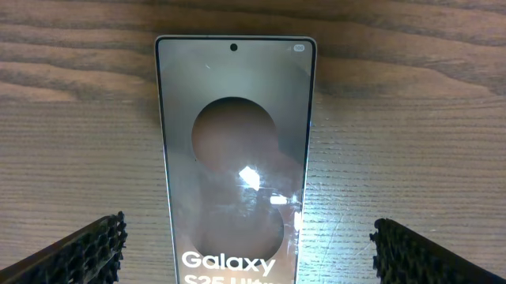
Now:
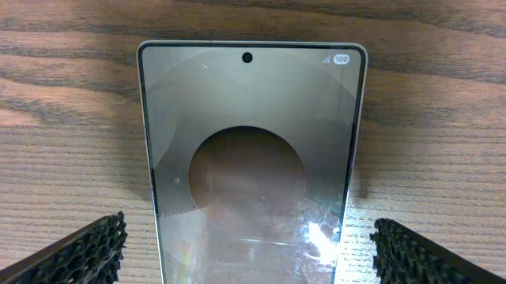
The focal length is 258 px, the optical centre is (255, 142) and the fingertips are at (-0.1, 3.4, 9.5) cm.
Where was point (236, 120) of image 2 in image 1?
[225, 92]
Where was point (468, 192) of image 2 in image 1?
[398, 148]
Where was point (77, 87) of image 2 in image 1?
[106, 71]
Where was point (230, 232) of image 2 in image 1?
[223, 181]
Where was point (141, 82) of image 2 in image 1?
[157, 67]
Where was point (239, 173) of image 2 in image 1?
[230, 134]
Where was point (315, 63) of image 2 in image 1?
[280, 51]
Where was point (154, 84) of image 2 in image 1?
[166, 68]
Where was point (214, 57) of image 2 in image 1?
[210, 47]
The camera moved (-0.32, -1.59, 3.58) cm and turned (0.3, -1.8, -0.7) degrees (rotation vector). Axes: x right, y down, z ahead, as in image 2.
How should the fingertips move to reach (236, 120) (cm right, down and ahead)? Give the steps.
In image 1: (225, 92)
Lens distortion: small
With the camera's turn undone = (225, 92) rotated by (-0.3, 1.8, 0.7) degrees = (234, 93)
Disparity in y = 93 - 120 = -27 px
Pixels from centre = 93 - 142 = -49 px
Depth = (focal length · move down - pixels from centre · move ahead) / disparity = (258 · (-1.59) - (-49) · 3.58) / (-27) = (-410.22 - (-175.42)) / (-27) = -234.8 / (-27) = 8.7 cm
Right of the camera = (x - centre x) · depth / focal length = (236 - 255) · 8.7 / 258 = -0.6 cm
Down from the camera = (y - centre y) · depth / focal length = (120 - 142) · 8.7 / 258 = -0.7 cm
Offset = (right, down, depth) - fingertips = (-0.6, -0.7, 8.7) - (-0.1, 3.4, 9.5) = (-0.5, -4.1, -0.8) cm
Would the fingertips close on that exact spot? no
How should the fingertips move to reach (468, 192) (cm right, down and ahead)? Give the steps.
In image 1: (398, 148)
Lens distortion: small
With the camera's turn undone = (398, 148) rotated by (-0.3, 1.8, 0.7) degrees = (409, 151)
Disparity in x = 409 - 468 = -59 px
Pixels from centre = 409 - 255 = 154 px
Depth = (focal length · move right - pixels from centre · move ahead) / disparity = (258 · (-0.32) - 154 · 3.58) / (-59) = (-82.56 - 551.32) / (-59) = -633.88 / (-59) = 10.7 cm
Right of the camera ≈ 9.0 cm
Down from the camera ≈ 2.1 cm
Offset = (right, down, depth) - fingertips = (9.0, 2.1, 10.7) - (-0.1, 3.4, 9.5) = (9.1, -1.3, 1.2) cm
Would the fingertips close on that exact spot? no
